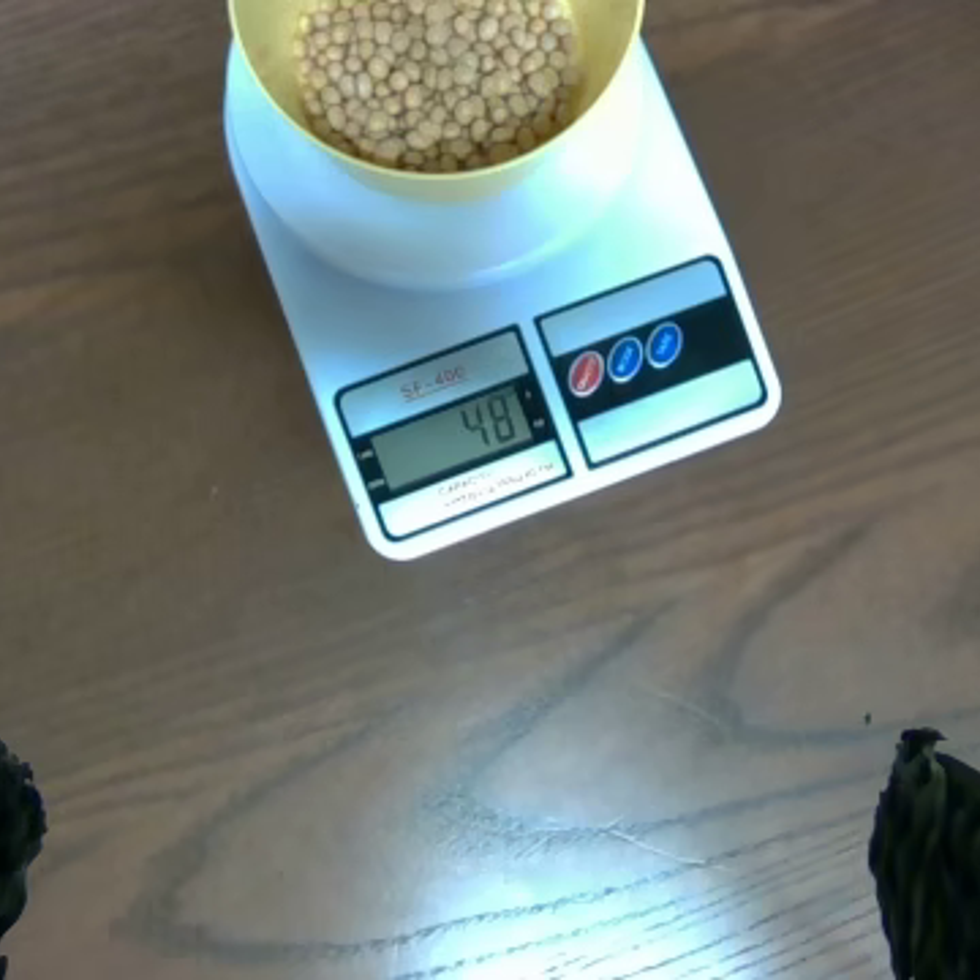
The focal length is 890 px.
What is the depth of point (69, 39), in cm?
34.0
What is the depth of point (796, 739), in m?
0.31
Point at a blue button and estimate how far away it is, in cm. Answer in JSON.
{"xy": [665, 338], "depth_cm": 30.4}
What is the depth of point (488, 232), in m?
0.28
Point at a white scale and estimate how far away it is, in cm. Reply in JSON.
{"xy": [526, 328], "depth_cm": 30.3}
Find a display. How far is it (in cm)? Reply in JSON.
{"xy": [477, 426], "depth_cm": 30.3}
